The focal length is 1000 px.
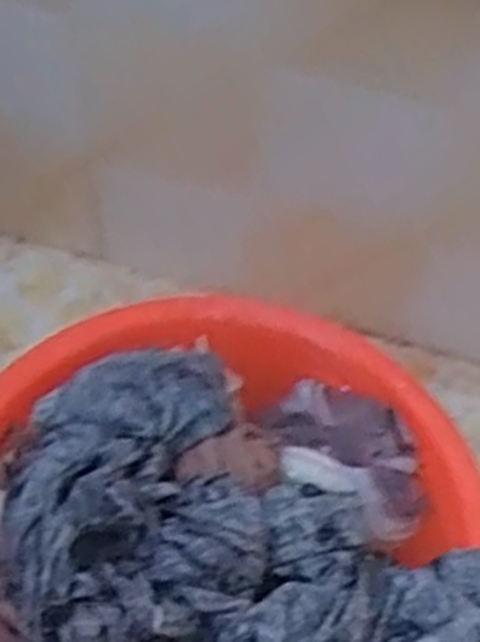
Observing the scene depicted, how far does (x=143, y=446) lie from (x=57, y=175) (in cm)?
33.4

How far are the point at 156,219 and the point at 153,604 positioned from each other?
41.4cm

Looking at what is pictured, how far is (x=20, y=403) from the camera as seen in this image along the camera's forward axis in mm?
717

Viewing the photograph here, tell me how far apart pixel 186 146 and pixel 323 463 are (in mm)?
290

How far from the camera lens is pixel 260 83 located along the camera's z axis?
75.7 cm

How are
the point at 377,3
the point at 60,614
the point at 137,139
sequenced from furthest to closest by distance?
the point at 137,139
the point at 377,3
the point at 60,614

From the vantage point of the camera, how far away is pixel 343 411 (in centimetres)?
76.0

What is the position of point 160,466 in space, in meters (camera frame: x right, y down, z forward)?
(-0.050, 0.093, 0.628)

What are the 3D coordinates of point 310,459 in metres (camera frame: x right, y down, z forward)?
(0.052, 0.103, 0.735)

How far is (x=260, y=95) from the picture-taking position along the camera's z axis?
0.770 metres

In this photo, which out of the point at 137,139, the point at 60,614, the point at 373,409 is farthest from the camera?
the point at 137,139

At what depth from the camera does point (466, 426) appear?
871mm

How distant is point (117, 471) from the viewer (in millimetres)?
613

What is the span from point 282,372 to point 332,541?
159 millimetres

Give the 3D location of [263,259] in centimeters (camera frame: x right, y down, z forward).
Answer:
(2.2, -5.6, 93.6)

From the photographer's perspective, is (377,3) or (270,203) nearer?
(377,3)

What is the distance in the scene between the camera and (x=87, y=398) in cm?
69.1

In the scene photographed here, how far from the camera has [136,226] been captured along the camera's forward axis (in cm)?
92.0

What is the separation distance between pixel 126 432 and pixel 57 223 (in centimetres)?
33.4

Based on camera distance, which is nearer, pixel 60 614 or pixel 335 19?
pixel 60 614

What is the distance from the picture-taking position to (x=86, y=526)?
601 mm

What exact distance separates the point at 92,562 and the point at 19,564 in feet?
0.161
